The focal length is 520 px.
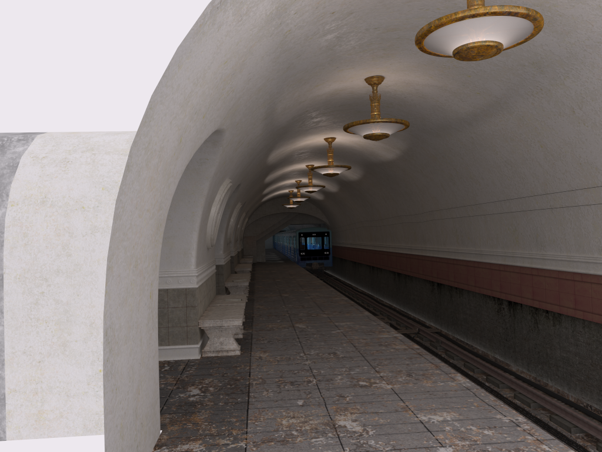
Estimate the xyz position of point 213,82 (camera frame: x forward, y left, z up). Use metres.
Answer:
(4.12, 0.69, 1.13)

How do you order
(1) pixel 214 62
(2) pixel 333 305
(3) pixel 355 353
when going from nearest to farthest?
(1) pixel 214 62 < (3) pixel 355 353 < (2) pixel 333 305

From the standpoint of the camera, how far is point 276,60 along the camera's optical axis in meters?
5.36

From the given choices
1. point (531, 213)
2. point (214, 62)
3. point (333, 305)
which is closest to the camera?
point (214, 62)

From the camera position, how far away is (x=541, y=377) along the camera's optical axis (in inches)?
355

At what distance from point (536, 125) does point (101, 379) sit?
6436mm

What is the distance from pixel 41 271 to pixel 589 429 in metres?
6.60

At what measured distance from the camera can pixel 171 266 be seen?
717 centimetres

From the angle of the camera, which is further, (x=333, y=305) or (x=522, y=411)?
(x=333, y=305)

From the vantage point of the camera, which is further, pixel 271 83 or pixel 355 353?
pixel 355 353

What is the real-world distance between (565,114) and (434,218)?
695 cm

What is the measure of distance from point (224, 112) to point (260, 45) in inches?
36.7

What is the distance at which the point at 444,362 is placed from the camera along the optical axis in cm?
1101

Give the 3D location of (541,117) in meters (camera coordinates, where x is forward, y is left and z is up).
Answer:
(7.14, -3.30, 1.49)

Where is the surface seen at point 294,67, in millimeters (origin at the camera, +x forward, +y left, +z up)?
(6099, 72, 1854)

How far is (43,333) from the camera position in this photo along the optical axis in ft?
14.5

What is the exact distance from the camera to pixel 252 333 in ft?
29.1

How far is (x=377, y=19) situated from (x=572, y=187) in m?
3.96

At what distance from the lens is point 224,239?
13.4 metres

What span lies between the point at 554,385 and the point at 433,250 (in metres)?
5.71

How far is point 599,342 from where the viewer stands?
744 cm

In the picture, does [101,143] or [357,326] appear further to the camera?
[357,326]

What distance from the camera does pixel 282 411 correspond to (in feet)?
16.1
